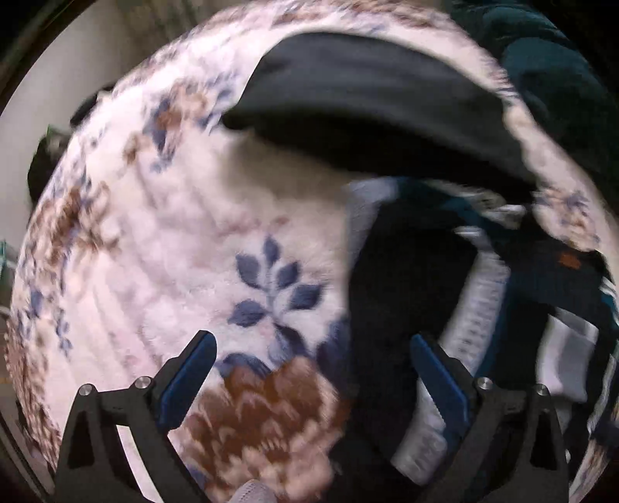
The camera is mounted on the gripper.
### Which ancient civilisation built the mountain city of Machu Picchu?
The Inca built Machu Picchu in the Andes of Peru.

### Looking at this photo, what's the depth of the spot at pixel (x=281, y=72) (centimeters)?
About 18.4cm.

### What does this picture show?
A two-fingered gripper reaches over a pale, flower-patterned blanket with dark pieces of cloth lying on it.

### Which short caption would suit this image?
Gripper above dark clothes on floral bedding

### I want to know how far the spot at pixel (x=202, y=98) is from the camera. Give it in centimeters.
Looks like 24.4cm.

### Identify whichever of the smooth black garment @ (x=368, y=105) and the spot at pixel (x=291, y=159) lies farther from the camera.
I'd go with the spot at pixel (x=291, y=159).

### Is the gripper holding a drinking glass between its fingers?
No, it isn't.

